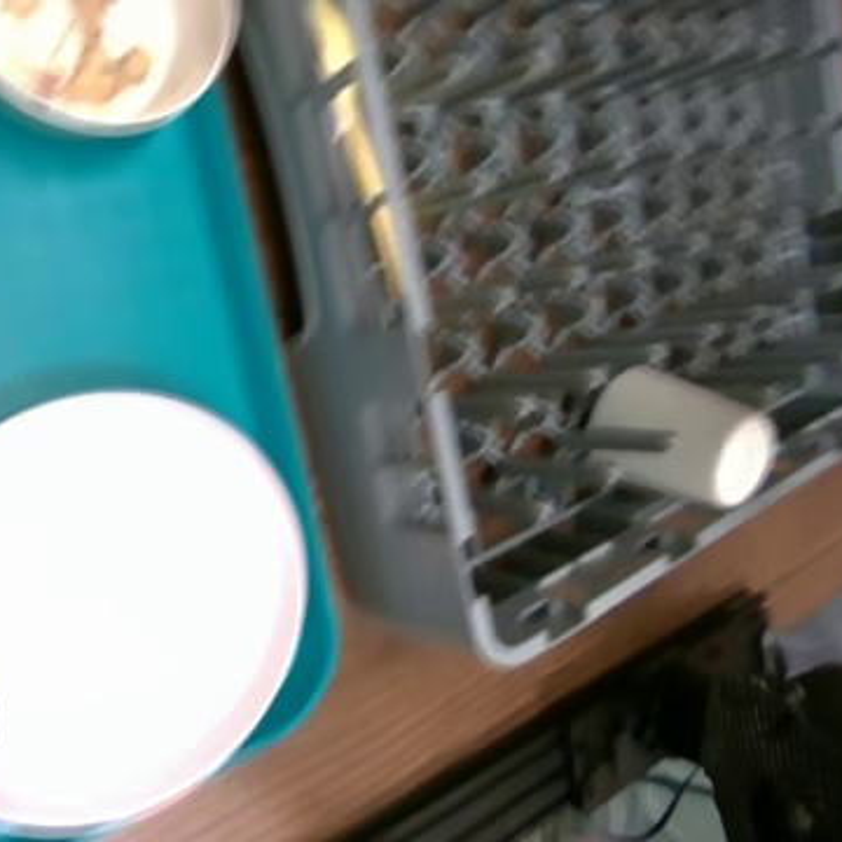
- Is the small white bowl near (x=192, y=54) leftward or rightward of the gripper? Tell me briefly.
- Left, judging by the image.
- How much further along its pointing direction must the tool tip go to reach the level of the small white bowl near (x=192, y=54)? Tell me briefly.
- Close to 302 mm.
